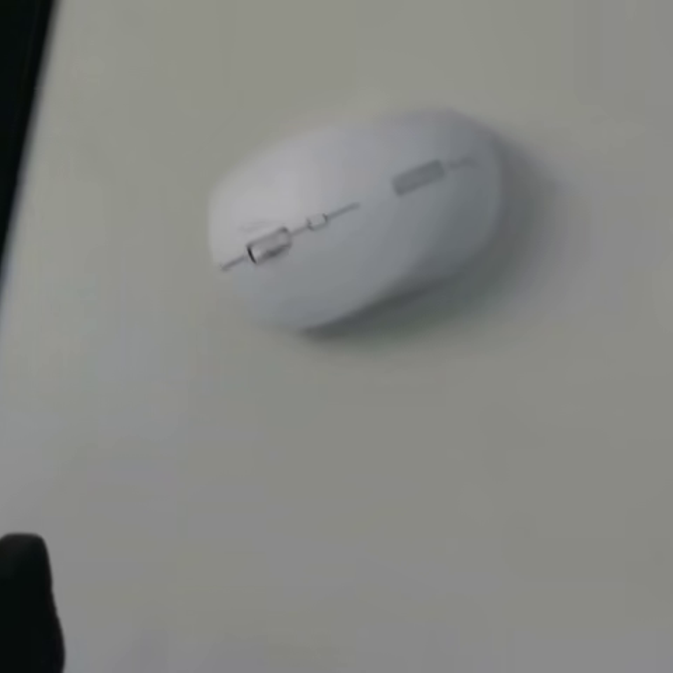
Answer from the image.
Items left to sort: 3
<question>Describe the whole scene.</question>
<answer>A white wireless-style computer mouse rests on a plain, pale grey surface, casting a soft shadow to its lower right. Dark shapes show at the upper-left and lower-left edges of the view, and the rest of the surface is empty.</answer>
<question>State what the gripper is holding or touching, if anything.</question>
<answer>Nothing that can be seen.</answer>
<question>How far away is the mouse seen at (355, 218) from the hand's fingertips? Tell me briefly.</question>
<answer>I'd put it at 6.6 inches.</answer>
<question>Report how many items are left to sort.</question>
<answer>There are 3 items left to sort.</answer>
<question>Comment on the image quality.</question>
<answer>Soft and blurry, with dim lighting.</answer>
